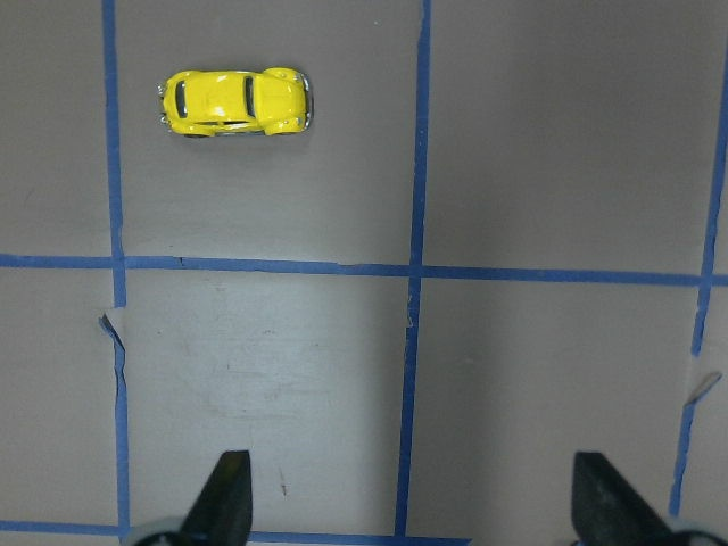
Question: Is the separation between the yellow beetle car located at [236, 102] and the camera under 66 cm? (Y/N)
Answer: Y

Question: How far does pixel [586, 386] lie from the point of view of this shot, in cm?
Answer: 45.0 cm

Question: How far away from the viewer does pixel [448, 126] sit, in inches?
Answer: 16.4 in

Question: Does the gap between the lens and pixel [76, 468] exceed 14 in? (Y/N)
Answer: Y

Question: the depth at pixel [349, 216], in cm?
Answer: 42.7 cm

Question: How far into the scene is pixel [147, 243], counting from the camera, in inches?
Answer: 16.9 in

